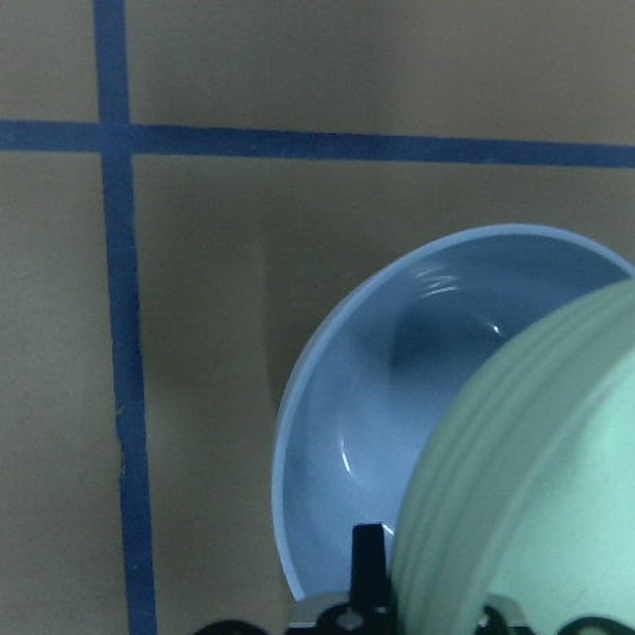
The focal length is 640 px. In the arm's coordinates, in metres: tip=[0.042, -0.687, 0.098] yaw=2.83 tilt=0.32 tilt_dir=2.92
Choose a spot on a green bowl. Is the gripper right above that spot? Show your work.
Green bowl: at (601, 474)
Spot straight below the gripper: (315, 478)
Gap right in the image ≈ 0.059 m
Gap up in the image ≈ 0.017 m
Image right, in the arm's axes = (cos(yaw), sin(yaw)) = (cos(2.83), sin(2.83)) = (-0.952, 0.307)
Image up, in the arm's axes = (-sin(yaw), cos(yaw)) = (-0.307, -0.952)
Move = gap right * image right + gap up * image up = 0.059 * (-0.952, 0.307) + 0.017 * (-0.307, -0.952) = (-0.061, 0.002) m
New position = tip + move = (0.042, -0.687) + (-0.061, 0.002) = (-0.019, -0.685) m
Distance to move = sqrt((-0.061)^2 + 0.002^2) = 0.061 m
Lined up (within 0.02 m)? 0.061 >= 0.02, so no
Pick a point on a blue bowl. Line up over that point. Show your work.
Blue bowl: at (376, 377)
Spot straight below the gripper: (315, 478)
Gap right in the image ≈ 0.027 m
Gap up in the image ≈ 0.034 m
Image right, in the arm's axes = (cos(yaw), sin(yaw)) = (cos(2.83), sin(2.83)) = (-0.952, 0.307)
Image up, in the arm's axes = (-sin(yaw), cos(yaw)) = (-0.307, -0.952)
Move = gap right * image right + gap up * image up = 0.027 * (-0.952, 0.307) + 0.034 * (-0.307, -0.952) = (-0.036, -0.024) m
New position = tip + move = (0.042, -0.687) + (-0.036, -0.024) = (0.006, -0.711) m
Distance to move = sqrt((-0.036)^2 + (-0.024)^2) = 0.043 m
Lined up before moving (within 0.02 m)? 0.043 >= 0.02, so no
